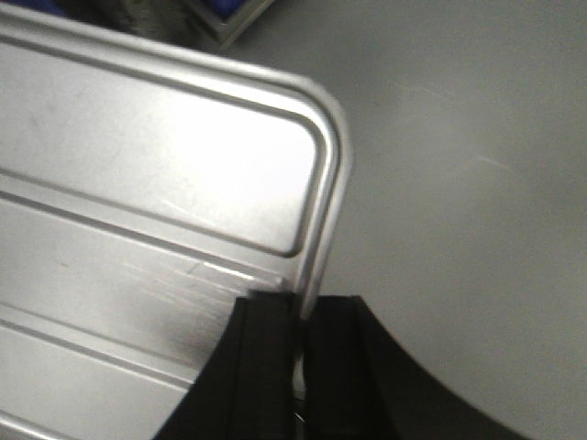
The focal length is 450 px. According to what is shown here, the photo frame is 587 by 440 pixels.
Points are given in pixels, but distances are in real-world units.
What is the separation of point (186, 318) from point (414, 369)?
66mm

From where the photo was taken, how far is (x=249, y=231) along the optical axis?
0.381 ft

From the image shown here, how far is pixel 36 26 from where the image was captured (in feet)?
0.38

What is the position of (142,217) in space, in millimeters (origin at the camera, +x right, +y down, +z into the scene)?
(-40, 3, 120)

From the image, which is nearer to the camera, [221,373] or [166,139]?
[221,373]

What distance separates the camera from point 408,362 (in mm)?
85

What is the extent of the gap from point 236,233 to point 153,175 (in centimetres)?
2.6

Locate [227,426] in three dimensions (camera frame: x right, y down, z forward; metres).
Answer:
(-0.010, 0.034, 0.070)

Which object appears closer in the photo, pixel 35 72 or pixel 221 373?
pixel 221 373

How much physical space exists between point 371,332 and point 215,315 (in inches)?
1.78

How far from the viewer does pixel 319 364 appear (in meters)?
0.09

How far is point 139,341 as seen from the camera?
0.13 meters

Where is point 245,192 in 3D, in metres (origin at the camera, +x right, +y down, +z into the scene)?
(-0.012, -0.003, 0.115)

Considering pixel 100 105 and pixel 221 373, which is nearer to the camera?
pixel 221 373

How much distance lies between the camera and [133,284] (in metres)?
0.12

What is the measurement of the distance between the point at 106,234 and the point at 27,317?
0.126ft

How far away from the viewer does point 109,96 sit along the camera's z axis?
0.382 feet

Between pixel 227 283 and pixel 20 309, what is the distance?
6.4 cm

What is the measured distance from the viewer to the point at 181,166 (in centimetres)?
11.6

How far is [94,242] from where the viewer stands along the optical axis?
12.2 cm
